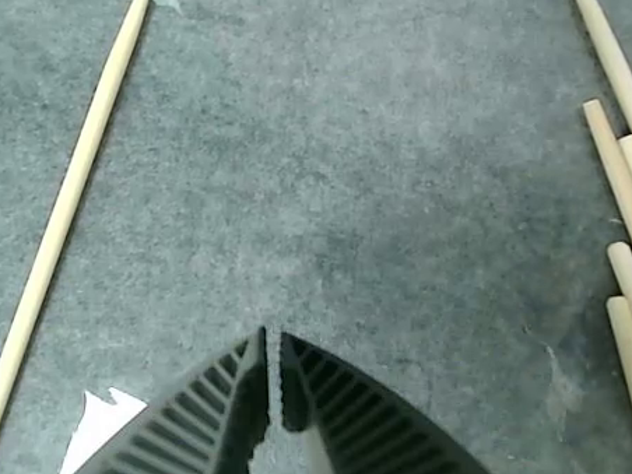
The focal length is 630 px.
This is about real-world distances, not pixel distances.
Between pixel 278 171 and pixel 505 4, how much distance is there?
0.264 ft

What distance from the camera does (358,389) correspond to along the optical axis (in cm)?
11.0

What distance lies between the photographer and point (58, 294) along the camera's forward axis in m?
0.182

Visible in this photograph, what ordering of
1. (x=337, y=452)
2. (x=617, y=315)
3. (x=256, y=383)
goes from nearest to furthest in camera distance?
(x=337, y=452) < (x=256, y=383) < (x=617, y=315)

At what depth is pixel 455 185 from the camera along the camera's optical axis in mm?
180

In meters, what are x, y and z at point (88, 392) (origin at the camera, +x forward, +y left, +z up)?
(0.180, 0.065, -0.044)

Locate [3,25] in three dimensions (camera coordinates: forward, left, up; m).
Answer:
(0.187, 0.092, 0.062)

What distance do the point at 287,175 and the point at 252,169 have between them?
1.0cm

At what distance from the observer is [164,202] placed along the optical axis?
0.183 metres

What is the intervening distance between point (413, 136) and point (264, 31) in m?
0.053

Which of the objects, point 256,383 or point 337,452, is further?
point 256,383

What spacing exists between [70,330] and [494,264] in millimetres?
123

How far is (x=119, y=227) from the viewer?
183 millimetres

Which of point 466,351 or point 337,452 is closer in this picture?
point 337,452

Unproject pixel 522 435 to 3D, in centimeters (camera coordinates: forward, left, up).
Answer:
(17.6, -5.8, -5.5)

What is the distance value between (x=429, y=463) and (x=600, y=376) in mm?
107

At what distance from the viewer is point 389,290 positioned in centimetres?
17.9

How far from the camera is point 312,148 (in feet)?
0.598

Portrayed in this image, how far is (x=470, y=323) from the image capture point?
7.01 inches

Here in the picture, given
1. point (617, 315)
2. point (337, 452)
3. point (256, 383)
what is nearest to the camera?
point (337, 452)

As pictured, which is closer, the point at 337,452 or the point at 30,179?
the point at 337,452

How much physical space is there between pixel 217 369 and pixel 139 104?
0.329ft

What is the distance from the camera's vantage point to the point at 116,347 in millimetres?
181
